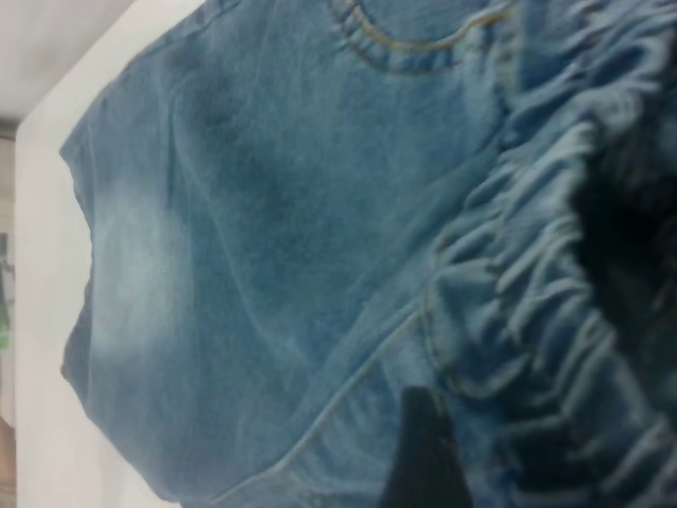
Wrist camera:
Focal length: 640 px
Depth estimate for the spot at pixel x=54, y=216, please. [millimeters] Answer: Roughly 666 mm
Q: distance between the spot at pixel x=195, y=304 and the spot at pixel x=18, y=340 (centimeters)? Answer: Roughly 59.4 cm
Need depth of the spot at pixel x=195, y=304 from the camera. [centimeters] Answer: Roughly 31.6 cm
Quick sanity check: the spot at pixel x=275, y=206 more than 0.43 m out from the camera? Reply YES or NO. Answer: NO
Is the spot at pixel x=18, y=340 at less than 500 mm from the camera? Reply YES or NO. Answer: NO
